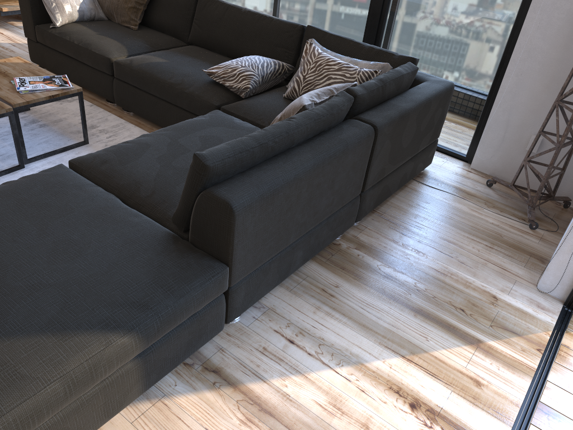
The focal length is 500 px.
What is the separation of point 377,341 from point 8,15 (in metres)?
5.02

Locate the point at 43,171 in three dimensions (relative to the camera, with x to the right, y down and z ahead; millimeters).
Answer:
(-1013, -215, 2072)

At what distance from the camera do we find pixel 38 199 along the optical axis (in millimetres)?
1863

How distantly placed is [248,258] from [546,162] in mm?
2191

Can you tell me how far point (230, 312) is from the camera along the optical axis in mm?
1872

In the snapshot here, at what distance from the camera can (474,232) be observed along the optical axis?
2707 millimetres

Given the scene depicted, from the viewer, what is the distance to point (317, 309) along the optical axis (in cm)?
208

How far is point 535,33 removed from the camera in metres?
2.81

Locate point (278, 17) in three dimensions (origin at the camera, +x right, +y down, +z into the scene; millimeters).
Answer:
(-64, -1614, 3898)

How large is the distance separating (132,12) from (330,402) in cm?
329

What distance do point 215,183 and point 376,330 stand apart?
90cm

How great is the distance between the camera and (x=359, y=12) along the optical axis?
3478 millimetres

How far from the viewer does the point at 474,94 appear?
3.23 m

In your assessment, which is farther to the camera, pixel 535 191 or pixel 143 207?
pixel 535 191

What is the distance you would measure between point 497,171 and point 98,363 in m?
2.78

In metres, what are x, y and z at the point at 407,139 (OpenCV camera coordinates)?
(0.65, -0.44, 2.65)

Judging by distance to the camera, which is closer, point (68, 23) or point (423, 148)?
point (423, 148)

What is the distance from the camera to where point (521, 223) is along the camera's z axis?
2.84 meters

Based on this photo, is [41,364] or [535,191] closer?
[41,364]

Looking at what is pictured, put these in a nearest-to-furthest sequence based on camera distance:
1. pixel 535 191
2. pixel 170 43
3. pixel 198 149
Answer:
pixel 198 149 < pixel 535 191 < pixel 170 43

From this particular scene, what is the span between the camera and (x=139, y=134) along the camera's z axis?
10.4ft

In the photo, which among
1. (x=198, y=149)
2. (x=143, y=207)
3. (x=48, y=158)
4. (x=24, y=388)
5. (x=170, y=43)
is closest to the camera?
(x=24, y=388)

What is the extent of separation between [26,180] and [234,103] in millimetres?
1275
